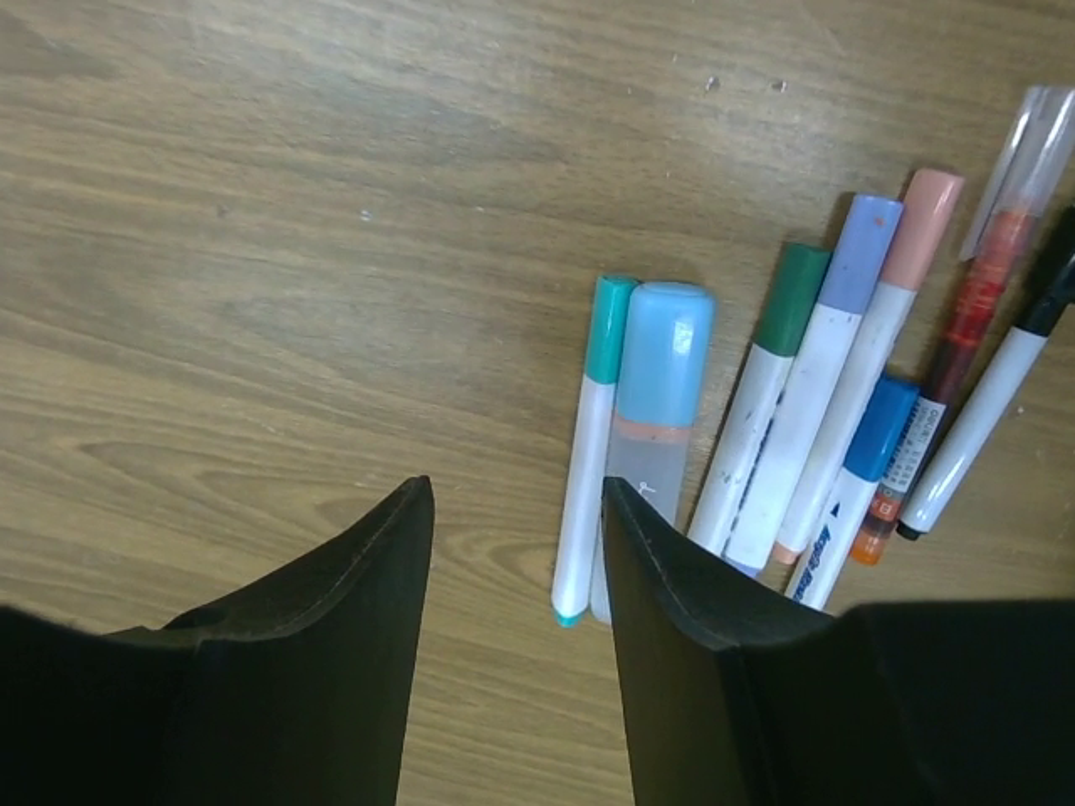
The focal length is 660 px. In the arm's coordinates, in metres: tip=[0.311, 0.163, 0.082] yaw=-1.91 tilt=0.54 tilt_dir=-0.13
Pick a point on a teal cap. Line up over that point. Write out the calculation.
Teal cap: at (613, 289)
Going straight down, the gripper lands at: (548, 398)
Error right in the image ~ 0.021 m
Error up in the image ~ 0.037 m
Image right, in the arm's axes = (cos(yaw), sin(yaw)) = (cos(-1.91), sin(-1.91)) = (-0.333, -0.943)
Image up, in the arm's axes = (-sin(yaw), cos(yaw)) = (0.943, -0.333)
Move = error right * image right + error up * image up = 0.021 * (-0.333, -0.943) + 0.037 * (0.943, -0.333) = (0.028, -0.032) m
Goal = tip + move = (0.311, 0.163) + (0.028, -0.032) = (0.339, 0.131) m
Length of the move = sqrt(0.028**2 + (-0.032)**2) = 0.043 m
Lined up before the move (within 0.02 m)? 0.043 >= 0.02, so no
